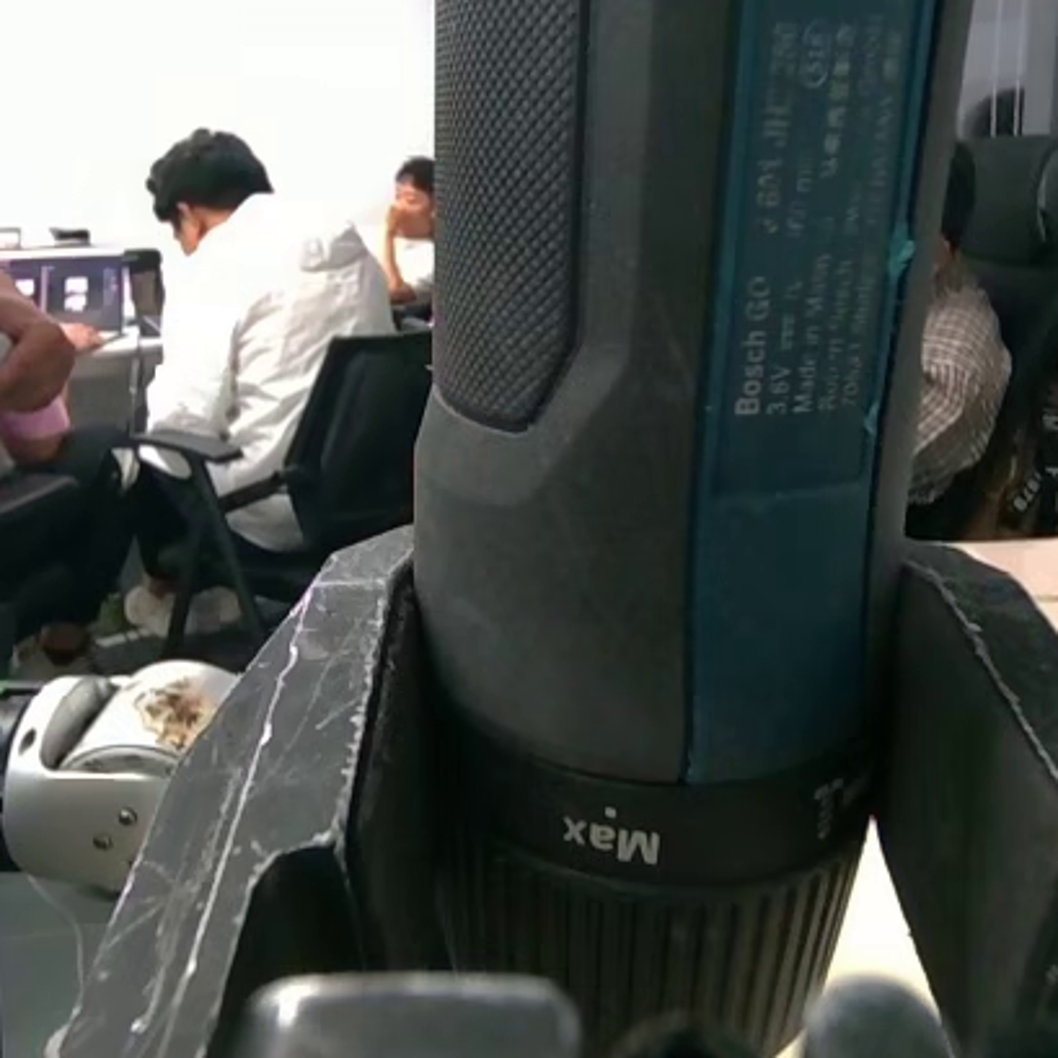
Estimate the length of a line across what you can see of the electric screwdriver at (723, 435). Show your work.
Real size: about 3.4 cm
Opposite edges: (426, 425), (912, 442)
Size in pixels = sqrt((912 - 426)^2 + (442 - 425)^2) = 486 px
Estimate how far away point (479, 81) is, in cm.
6.3
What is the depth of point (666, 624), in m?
0.067
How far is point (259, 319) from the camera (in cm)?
155.6
